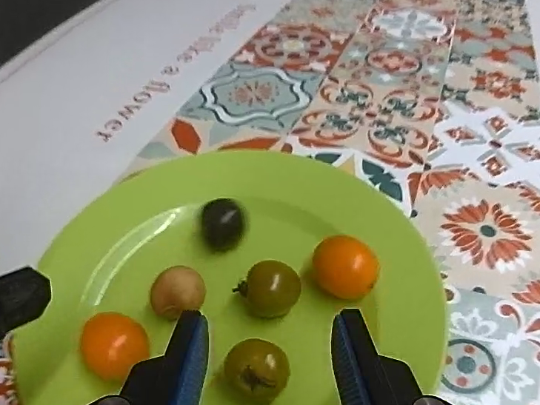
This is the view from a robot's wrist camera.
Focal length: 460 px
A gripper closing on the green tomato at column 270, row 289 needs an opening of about 27 millimeters.
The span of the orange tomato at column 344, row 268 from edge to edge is 33 millimeters.
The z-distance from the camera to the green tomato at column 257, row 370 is 179 millimeters.
